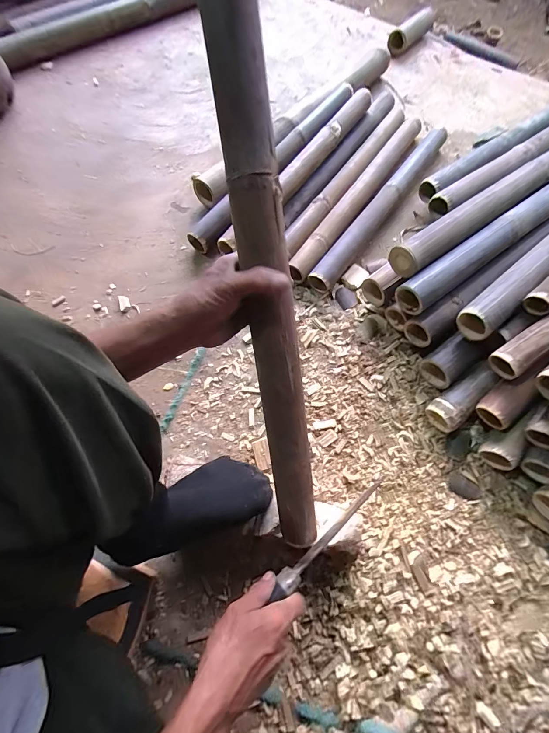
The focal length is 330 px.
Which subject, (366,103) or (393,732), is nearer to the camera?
(393,732)

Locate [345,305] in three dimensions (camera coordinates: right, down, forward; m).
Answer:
(0.162, -0.140, 0.723)

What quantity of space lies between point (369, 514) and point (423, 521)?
92 millimetres

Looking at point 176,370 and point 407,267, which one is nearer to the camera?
point 407,267

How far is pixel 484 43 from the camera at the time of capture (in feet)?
4.797

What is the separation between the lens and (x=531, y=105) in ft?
3.336

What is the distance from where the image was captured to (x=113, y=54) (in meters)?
1.000

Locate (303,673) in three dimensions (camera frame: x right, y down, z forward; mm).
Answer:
(43, 447, 492)

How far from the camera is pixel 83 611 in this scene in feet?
1.093

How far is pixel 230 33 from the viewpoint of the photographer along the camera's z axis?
0.940ft

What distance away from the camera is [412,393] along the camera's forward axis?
0.637m

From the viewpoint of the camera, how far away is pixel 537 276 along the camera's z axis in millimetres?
575

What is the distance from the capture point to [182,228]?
790mm

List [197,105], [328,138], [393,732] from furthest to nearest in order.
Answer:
[197,105], [328,138], [393,732]

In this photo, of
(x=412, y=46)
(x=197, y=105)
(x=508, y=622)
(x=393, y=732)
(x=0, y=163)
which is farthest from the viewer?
(x=412, y=46)

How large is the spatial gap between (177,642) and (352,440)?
0.414 metres

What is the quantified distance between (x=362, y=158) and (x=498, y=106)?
0.584 metres

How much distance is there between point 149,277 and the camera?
0.744 m

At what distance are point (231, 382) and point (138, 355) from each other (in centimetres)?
30.8

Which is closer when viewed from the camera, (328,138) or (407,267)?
(407,267)

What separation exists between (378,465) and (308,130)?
2.718 feet

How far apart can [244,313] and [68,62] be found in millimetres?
1239

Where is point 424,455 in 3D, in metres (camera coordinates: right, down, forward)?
(0.276, 0.163, 0.598)
